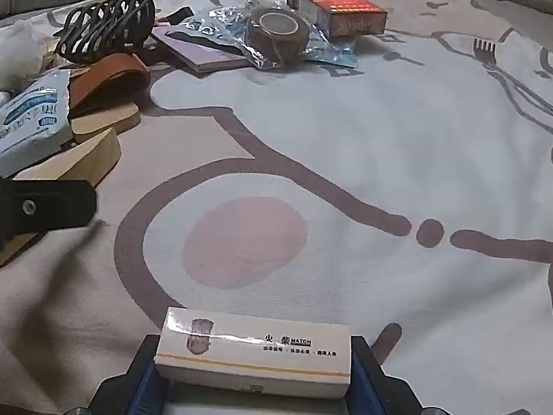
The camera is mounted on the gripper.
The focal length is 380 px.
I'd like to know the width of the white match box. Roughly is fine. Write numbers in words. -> two centimetres
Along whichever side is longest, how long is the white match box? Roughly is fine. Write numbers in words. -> five centimetres
